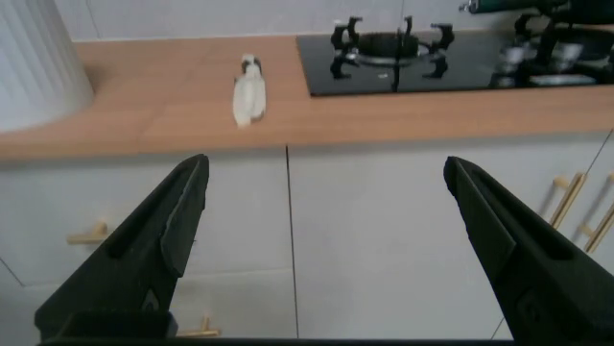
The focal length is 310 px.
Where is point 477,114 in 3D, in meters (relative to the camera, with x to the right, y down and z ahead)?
(0.210, -0.069, 0.383)

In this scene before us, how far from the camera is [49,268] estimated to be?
45.9cm

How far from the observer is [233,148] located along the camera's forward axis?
0.37 metres

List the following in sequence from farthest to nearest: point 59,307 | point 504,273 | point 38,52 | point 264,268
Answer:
point 264,268 → point 38,52 → point 504,273 → point 59,307

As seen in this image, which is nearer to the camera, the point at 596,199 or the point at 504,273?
the point at 504,273

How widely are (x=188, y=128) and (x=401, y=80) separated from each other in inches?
12.03

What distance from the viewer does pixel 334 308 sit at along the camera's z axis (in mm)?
615

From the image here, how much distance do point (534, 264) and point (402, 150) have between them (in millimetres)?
338

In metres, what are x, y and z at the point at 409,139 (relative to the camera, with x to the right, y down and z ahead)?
(0.120, -0.036, 0.367)

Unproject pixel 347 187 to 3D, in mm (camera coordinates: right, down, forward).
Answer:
(57, 23, 433)

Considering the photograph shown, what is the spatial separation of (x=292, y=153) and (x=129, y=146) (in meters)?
0.18

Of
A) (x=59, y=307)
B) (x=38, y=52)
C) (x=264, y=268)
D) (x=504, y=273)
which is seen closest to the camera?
(x=59, y=307)

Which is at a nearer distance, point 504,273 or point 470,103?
point 504,273

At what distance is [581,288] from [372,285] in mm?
552

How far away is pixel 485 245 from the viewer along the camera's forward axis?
0.10 meters

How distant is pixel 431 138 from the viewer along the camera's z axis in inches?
14.47

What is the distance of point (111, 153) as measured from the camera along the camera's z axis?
1.151 ft

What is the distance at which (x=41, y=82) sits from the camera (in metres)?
0.36

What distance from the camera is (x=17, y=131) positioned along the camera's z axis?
0.35 meters

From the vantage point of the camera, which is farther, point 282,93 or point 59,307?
point 282,93

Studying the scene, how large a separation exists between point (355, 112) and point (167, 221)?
325 mm

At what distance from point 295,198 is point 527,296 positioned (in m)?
0.36

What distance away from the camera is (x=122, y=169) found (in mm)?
371
